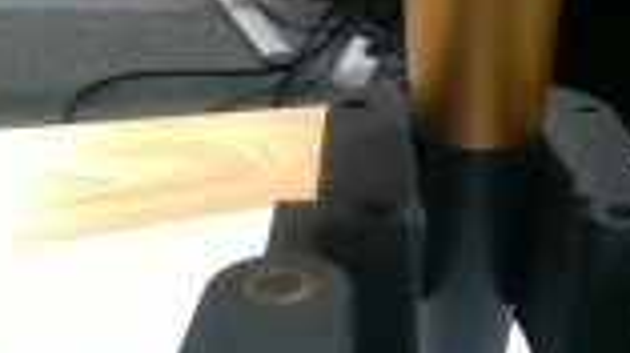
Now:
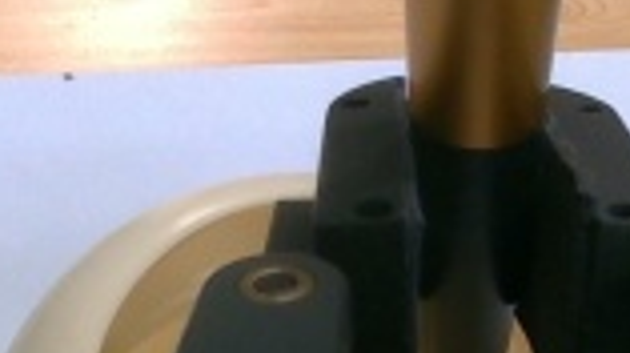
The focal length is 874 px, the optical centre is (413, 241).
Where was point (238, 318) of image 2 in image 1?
on the gripper
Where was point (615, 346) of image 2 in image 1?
on the gripper
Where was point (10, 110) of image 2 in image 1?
out of view
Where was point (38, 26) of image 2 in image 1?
out of view
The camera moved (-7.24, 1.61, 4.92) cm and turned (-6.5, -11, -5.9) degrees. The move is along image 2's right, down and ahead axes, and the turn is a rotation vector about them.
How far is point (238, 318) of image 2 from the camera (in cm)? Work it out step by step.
In image 1: it moves with the camera, so can't triangulate
Depth ≈ 7.2 cm
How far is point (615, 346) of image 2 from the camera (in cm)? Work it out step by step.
In image 1: it moves with the camera, so can't triangulate
Depth ≈ 8.8 cm
